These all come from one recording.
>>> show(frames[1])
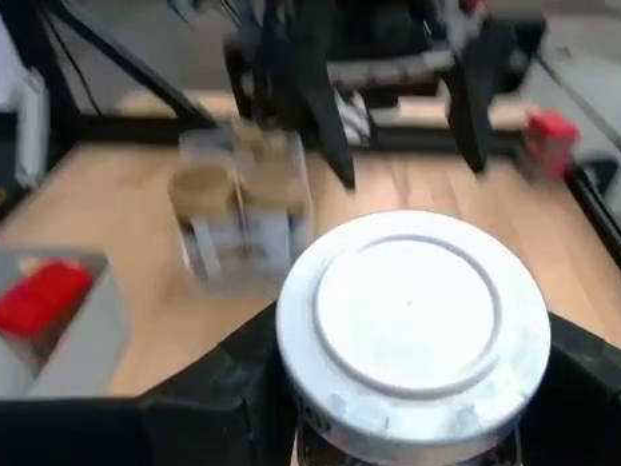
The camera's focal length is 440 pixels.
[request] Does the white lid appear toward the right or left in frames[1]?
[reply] right
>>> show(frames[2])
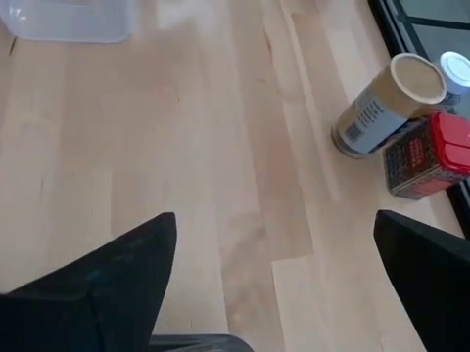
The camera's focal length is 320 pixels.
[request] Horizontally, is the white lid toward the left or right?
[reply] right
